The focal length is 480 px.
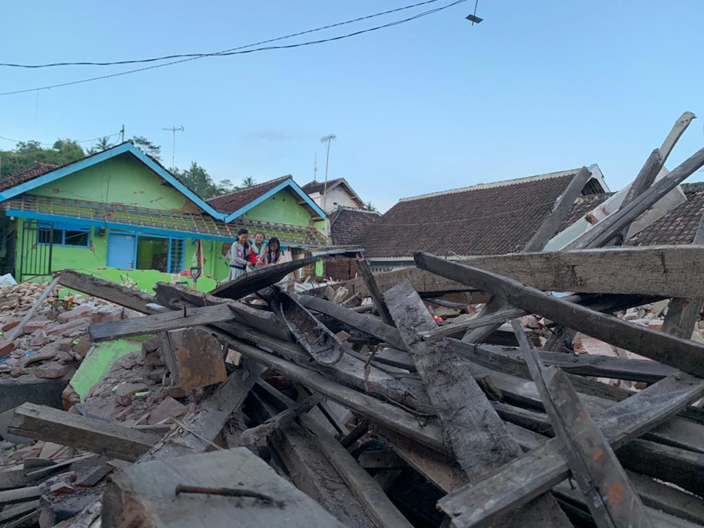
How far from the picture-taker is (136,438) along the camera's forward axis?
3.17 m

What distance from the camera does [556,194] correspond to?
18203 mm

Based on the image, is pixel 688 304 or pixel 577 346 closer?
pixel 688 304

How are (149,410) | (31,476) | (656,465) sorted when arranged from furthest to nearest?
(149,410), (31,476), (656,465)

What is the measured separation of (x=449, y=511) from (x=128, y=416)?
4011 mm

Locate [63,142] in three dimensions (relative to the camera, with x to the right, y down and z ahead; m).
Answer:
(-21.31, -8.97, 35.50)

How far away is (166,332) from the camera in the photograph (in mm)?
3275

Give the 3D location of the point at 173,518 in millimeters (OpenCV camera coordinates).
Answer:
(-396, 566, 1067)

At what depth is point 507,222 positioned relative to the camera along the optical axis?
59.1 ft

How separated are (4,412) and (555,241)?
6.37m

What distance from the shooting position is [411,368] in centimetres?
288

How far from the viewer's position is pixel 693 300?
2162mm

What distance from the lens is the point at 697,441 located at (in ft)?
5.93

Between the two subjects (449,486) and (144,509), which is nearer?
(144,509)

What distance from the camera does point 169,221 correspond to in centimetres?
1680

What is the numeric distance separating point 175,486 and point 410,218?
72.6 feet

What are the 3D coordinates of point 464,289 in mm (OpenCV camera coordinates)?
(666, 149, 2846)

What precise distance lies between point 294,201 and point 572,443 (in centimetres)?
2011

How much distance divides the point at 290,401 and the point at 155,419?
1.37 metres

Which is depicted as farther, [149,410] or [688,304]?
[149,410]

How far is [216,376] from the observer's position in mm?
3342

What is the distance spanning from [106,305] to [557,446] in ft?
28.0

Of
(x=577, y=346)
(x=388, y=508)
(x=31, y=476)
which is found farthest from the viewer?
(x=577, y=346)
